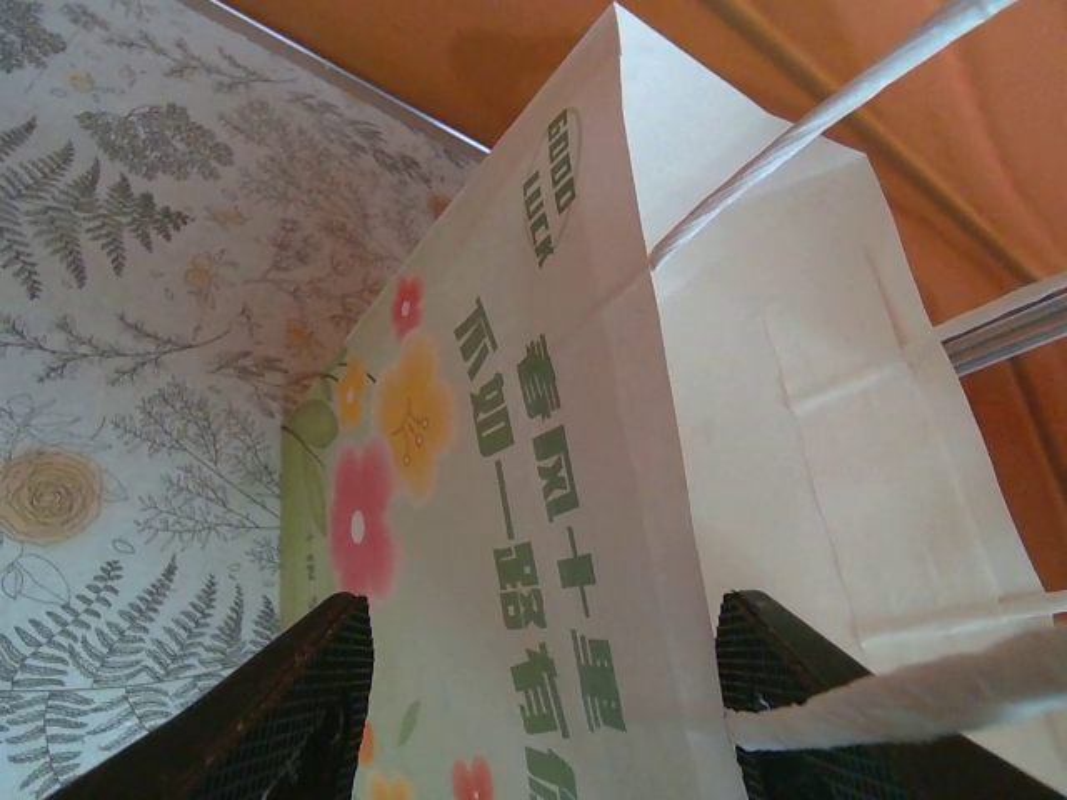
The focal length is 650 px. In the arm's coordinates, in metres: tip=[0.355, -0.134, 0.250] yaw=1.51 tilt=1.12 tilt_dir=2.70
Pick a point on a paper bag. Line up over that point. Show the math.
Paper bag: at (554, 449)
Where the gripper would land: (186, 715)
Error right in the picture ≈ 0.019 m
Error up in the picture ≈ 0.043 m
Picture right, in the arm's axes = (cos(yaw), sin(yaw)) = (cos(1.51), sin(1.51)) = (0.061, 0.998)
Picture up, in the arm's axes = (-sin(yaw), cos(yaw)) = (-0.998, 0.061)
Move = error right * picture right + error up * picture up = 0.019 * (0.061, 0.998) + 0.043 * (-0.998, 0.061) = (-0.042, 0.022) m
New position = tip + move = (0.355, -0.134) + (-0.042, 0.022) = (0.313, -0.112) m
Length of the move = sqrt((-0.042)^2 + 0.022^2) = 0.047 m
Lined up to begin with (within 0.02 m)? 0.047 >= 0.02, so no
